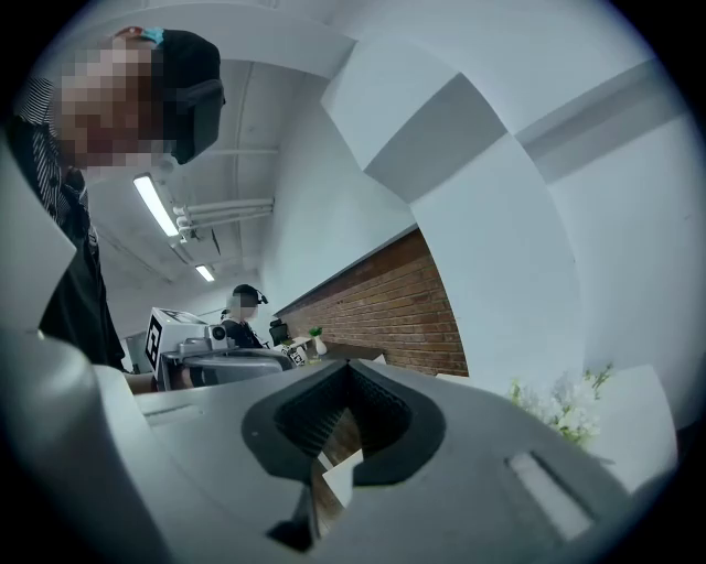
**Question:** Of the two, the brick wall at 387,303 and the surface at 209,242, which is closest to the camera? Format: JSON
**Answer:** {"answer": "brick wall at 387,303"}

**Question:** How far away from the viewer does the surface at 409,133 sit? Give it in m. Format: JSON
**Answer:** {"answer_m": 0.357}

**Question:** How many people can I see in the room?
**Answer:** Two

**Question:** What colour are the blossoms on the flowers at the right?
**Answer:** White

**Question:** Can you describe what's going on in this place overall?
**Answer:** This is a fisheye view of an indoor workspace, with a gripper's dark ribbed jaws in the foreground. Someone wearing a cap and headgear leans in at the left, and farther back there are desks beside a brick wall. Flowers stand on the right, and lights hang from the ceiling.

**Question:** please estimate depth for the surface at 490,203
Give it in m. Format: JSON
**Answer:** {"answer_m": 0.360}

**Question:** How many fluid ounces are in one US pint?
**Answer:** 16 fluid ounces

